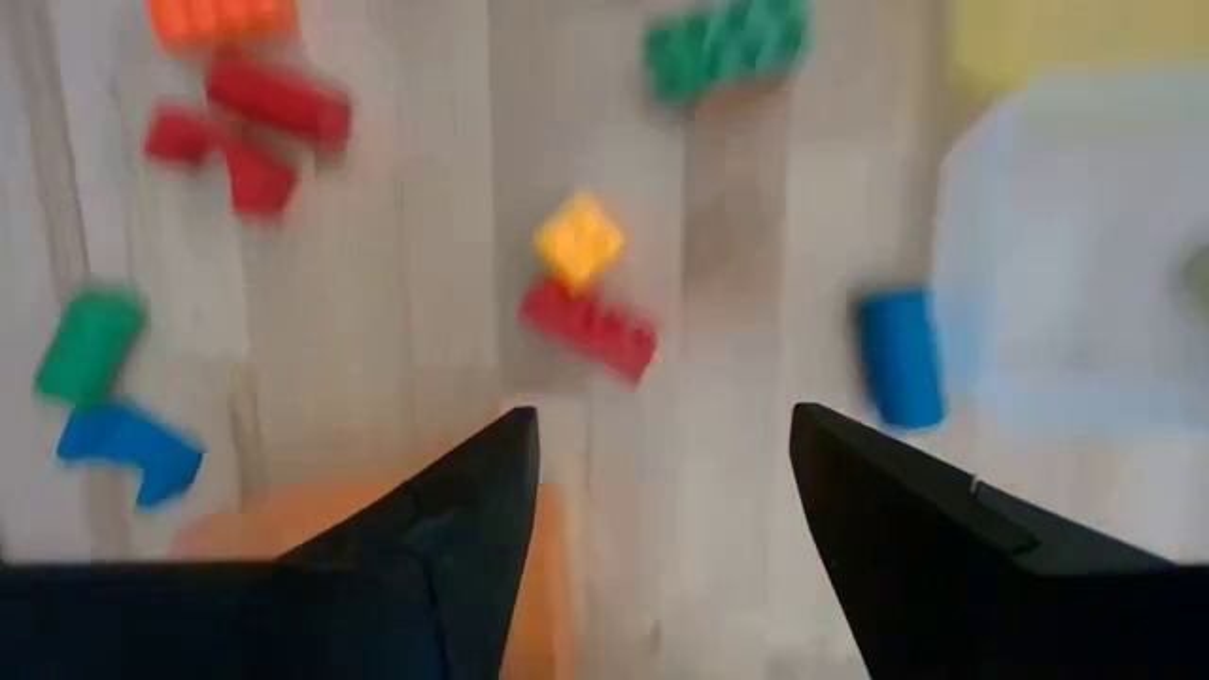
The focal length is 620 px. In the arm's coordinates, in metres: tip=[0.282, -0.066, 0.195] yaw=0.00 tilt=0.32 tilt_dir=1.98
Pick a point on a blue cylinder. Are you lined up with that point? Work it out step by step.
Blue cylinder: pixel (900, 359)
Where the gripper would land: (678, 353)
Error right in the picture ≈ 0.097 m
Error up in the picture ≈ 0.001 m
Picture right, in the arm's axes = (cos(yaw), sin(yaw)) = (cos(0.00), sin(0.00)) = (1.000, 0.000)
Picture up, in the arm's axes = (-sin(yaw), cos(yaw)) = (0.000, 1.000)
Move = error right × picture right + error up × picture up = 0.097 × (1.000, 0.000) + 0.001 × (0.000, 1.000) = (0.097, 0.001) m
Target = tip + move = (0.282, -0.066) + (0.097, 0.001) = (0.379, -0.065) m
Length of the move = √(0.097² + 0.001²) = 0.097 m
Lined up (within 0.02 m)? 0.097 ≥ 0.02, so no
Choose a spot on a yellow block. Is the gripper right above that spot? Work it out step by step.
Yellow block: pixel (580, 238)
Where the gripper would land: (678, 353)
Error right in the picture ≈ -0.044 m
Error up in the picture ≈ 0.055 m
Picture right, in the arm's axes = (cos(yaw), sin(yaw)) = (cos(0.00), sin(0.00)) = (1.000, 0.000)
Picture up, in the arm's axes = (-sin(yaw), cos(yaw)) = (0.000, 1.000)
Move = error right × picture right + error up × picture up = -0.044 × (1.000, 0.000) + 0.055 × (0.000, 1.000) = (-0.044, 0.055) m
Target = tip + move = (0.282, -0.066) + (-0.044, 0.055) = (0.238, -0.011) m
Length of the move = √((-0.044)² + 0.055²) = 0.070 m
Lined up (within 0.02 m)? 0.070 ≥ 0.02, so no
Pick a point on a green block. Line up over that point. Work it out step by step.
Green block: pixel (102, 322)
Where the gripper would land: (678, 353)
Error right in the picture ≈ -0.303 m
Error up in the picture ≈ 0.015 m
Picture right, in the arm's axes = (cos(yaw), sin(yaw)) = (cos(0.00), sin(0.00)) = (1.000, 0.000)
Picture up, in the arm's axes = (-sin(yaw), cos(yaw)) = (0.000, 1.000)
Move = error right × picture right + error up × picture up = -0.303 × (1.000, 0.000) + 0.015 × (0.000, 1.000) = (-0.303, 0.015) m
Target = tip + move = (0.282, -0.066) + (-0.303, 0.015) = (-0.021, -0.051) m
Length of the move = √((-0.303)² + 0.015²) = 0.303 m
Lined up already (within 0.02 m)? 0.303 ≥ 0.02, so no
